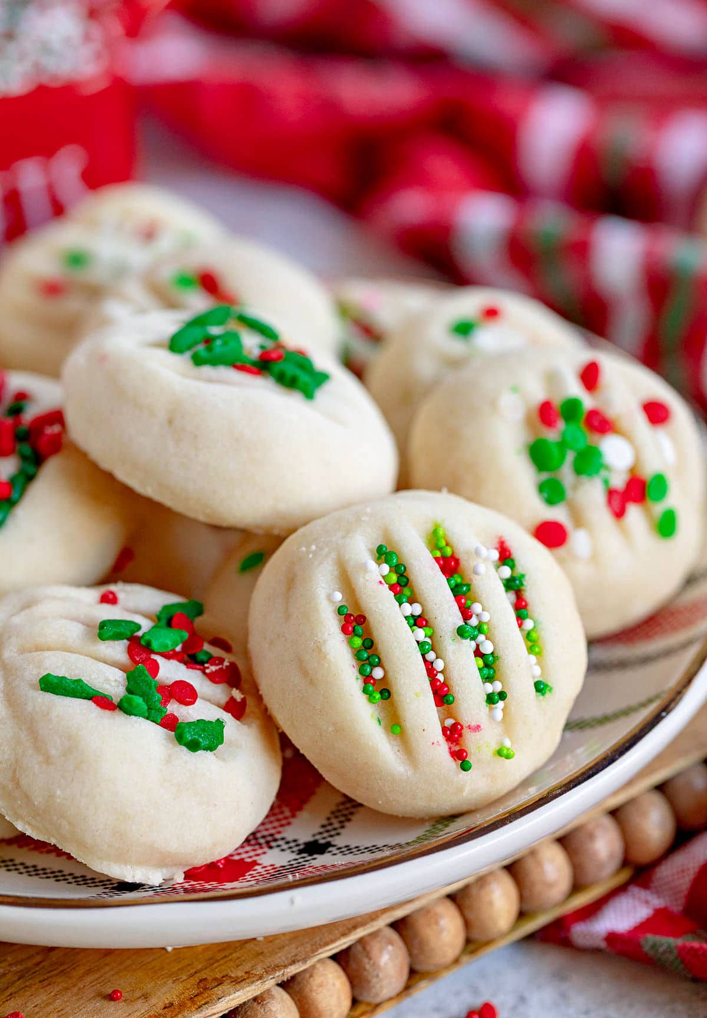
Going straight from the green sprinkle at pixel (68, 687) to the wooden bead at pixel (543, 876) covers 77 mm.
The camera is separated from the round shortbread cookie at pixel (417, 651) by 223 mm.
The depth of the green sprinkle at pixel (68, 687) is 216 mm.
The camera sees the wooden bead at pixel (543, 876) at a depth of 243 mm.
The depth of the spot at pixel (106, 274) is 314 mm.
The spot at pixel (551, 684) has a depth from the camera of 231 mm.
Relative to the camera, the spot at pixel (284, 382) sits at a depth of 249 mm.
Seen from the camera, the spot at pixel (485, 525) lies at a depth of 238 mm.
